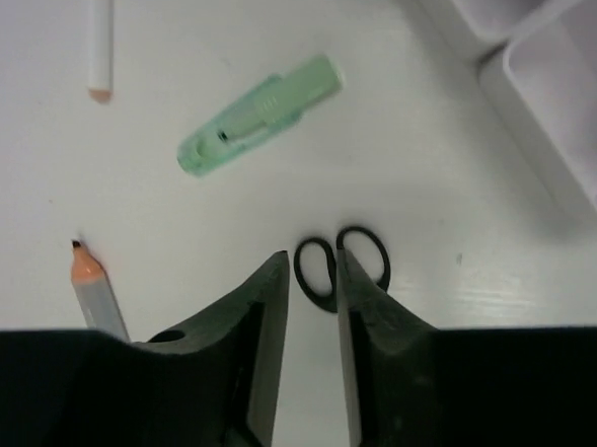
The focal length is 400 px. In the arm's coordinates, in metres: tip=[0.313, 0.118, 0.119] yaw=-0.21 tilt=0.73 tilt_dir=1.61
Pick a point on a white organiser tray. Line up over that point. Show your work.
White organiser tray: at (566, 86)
Where the gripper would land: (351, 213)
Offset right in the picture ≈ 0.110 m
Offset up in the picture ≈ 0.069 m
Picture right, in the arm's axes = (cos(yaw), sin(yaw)) = (cos(-0.21), sin(-0.21)) = (0.978, -0.208)
Picture up, in the arm's axes = (-sin(yaw), cos(yaw)) = (0.208, 0.978)
Move = offset right · picture right + offset up · picture up = 0.110 · (0.978, -0.208) + 0.069 · (0.208, 0.978) = (0.122, 0.045) m
New position = tip + move = (0.313, 0.118) + (0.122, 0.045) = (0.435, 0.163) m
Distance to move = √(0.122² + 0.045²) = 0.130 m
Lined up to begin with (within 0.02 m)? 0.130 ≥ 0.02, so no
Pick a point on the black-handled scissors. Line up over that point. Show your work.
Black-handled scissors: at (327, 302)
Where the gripper would land: (351, 213)
Offset right in the picture ≈ -0.014 m
Offset up in the picture ≈ -0.057 m
Picture right, in the arm's axes = (cos(yaw), sin(yaw)) = (cos(-0.21), sin(-0.21)) = (0.978, -0.208)
Picture up, in the arm's axes = (-sin(yaw), cos(yaw)) = (0.208, 0.978)
Move = offset right · picture right + offset up · picture up = -0.014 · (0.978, -0.208) + (-0.057) · (0.208, 0.978) = (-0.026, -0.053) m
New position = tip + move = (0.313, 0.118) + (-0.026, -0.053) = (0.287, 0.065) m
Distance to move = √((-0.026)² + (-0.053)²) = 0.059 m
Lined up to begin with (within 0.02 m)? 0.059 ≥ 0.02, so no
